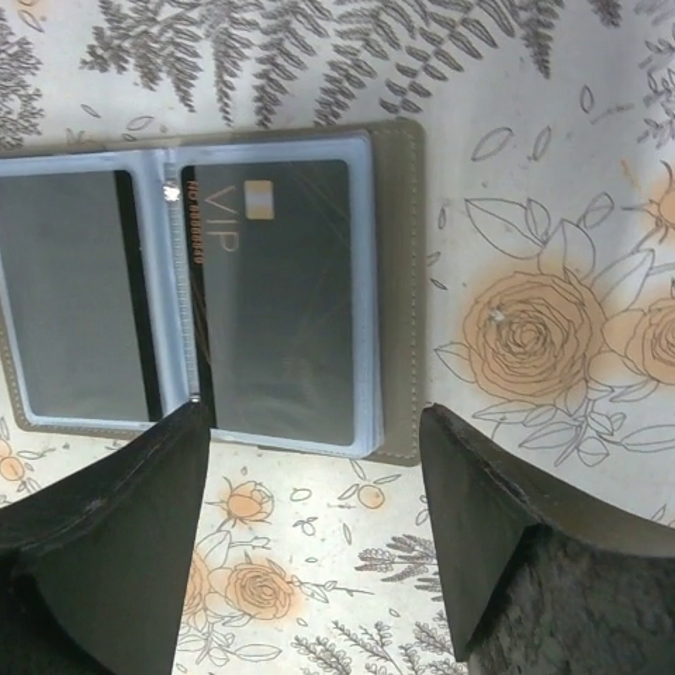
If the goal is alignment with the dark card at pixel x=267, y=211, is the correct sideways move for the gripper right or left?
left

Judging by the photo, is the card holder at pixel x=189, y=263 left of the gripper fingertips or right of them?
left

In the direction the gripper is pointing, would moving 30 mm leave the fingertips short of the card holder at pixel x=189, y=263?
yep

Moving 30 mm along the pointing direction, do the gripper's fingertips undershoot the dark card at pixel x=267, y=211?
yep

